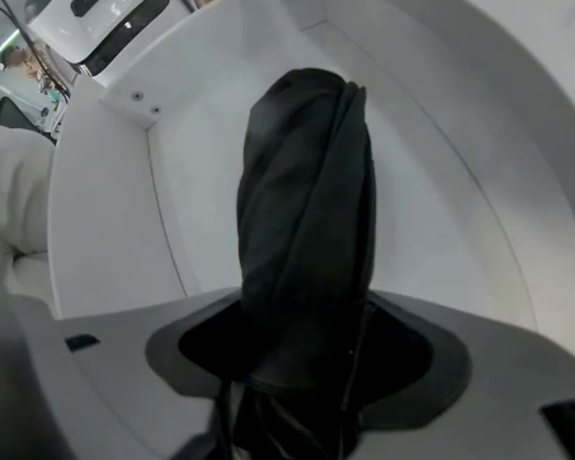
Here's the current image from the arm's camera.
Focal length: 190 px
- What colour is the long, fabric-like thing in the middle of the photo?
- Black
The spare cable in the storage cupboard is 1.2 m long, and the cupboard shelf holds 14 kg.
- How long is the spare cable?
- 1.2 m
- Give me the depth of the spot at 434,275. I need it in centimetres. Tell me briefly.
- Estimated at 13 cm.
- Find the distance between the spot at 353,23 and the camera. I need it in centimetres. Tell me briefly.
- About 12 cm from the camera.
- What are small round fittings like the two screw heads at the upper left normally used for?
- Fastening parts together
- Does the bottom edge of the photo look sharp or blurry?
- Blurry
- How far from the spot seen at 443,238 is the spot at 164,277? I need it in centimetres. Tell me briefly.
- Somewhere around 25 cm.
- How far back from the lens is the spot seen at 443,238? I need it in centimetres. Tell me briefly.
- Maybe 12 cm.
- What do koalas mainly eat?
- Koalas mainly eat eucalyptus leaves.
